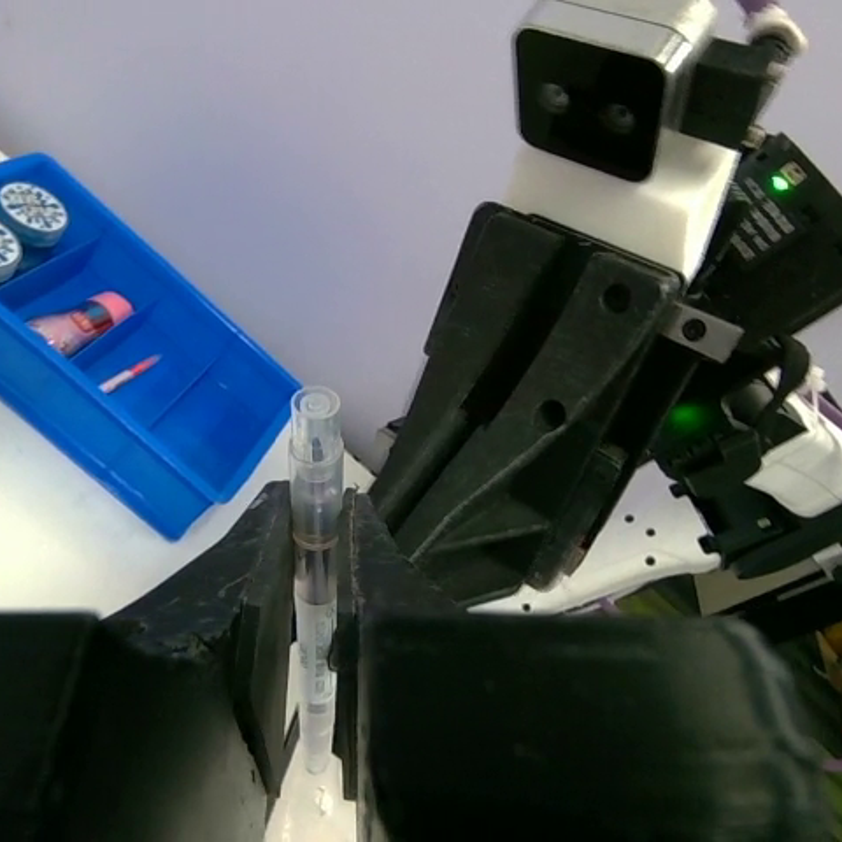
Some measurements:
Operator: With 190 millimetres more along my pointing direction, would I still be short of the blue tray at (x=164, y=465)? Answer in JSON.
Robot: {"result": true}
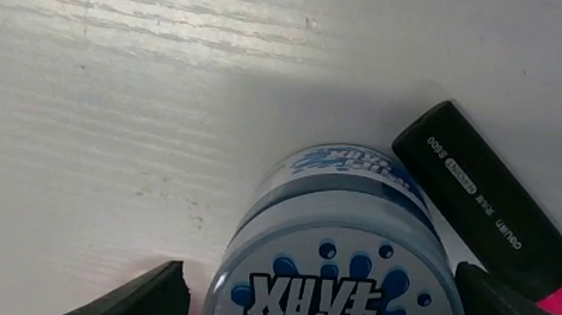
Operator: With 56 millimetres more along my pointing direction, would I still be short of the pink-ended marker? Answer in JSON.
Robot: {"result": false}
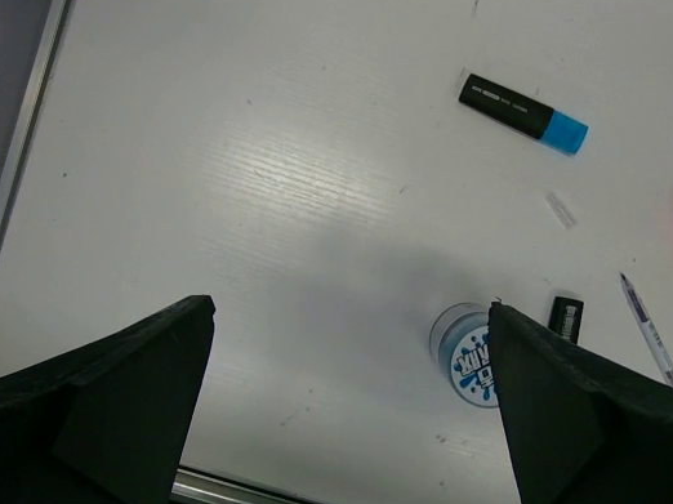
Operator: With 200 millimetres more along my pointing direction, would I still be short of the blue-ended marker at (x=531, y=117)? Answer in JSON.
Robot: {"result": true}
